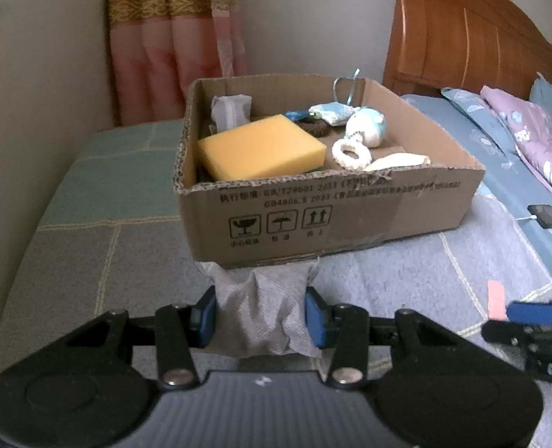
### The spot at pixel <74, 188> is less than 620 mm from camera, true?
Yes

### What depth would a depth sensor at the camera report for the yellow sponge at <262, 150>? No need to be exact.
242 mm

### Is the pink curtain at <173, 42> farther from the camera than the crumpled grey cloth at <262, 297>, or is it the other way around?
The pink curtain

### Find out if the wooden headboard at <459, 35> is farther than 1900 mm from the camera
No

